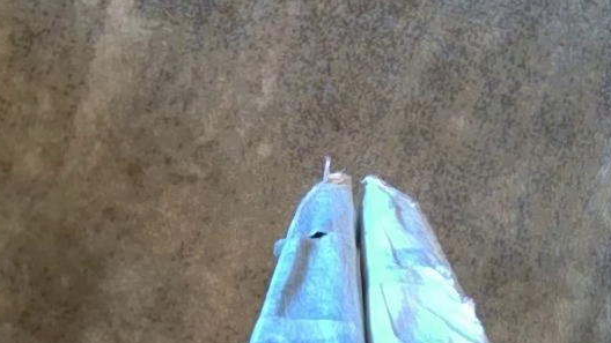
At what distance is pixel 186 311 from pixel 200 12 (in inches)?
9.00

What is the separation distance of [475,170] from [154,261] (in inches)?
10.06

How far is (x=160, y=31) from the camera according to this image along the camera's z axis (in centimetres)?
57.8

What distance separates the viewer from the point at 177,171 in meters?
0.571

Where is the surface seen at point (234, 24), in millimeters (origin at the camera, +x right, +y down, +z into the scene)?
(-55, -110, 581)

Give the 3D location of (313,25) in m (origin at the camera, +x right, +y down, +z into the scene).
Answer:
(0.005, -0.110, 0.584)

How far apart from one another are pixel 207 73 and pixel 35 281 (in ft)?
0.676

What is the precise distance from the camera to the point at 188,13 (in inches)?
22.83

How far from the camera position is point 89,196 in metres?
0.566

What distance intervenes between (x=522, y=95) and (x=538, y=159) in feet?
0.168

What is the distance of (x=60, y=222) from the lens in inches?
22.16

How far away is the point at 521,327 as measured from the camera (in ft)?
1.901

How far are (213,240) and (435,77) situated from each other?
211 mm

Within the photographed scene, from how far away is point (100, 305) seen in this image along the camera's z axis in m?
0.560

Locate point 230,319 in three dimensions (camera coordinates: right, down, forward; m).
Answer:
(-0.058, 0.114, 0.565)

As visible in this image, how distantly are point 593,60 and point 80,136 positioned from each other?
0.397m

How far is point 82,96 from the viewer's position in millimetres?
571

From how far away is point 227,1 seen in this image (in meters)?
0.582
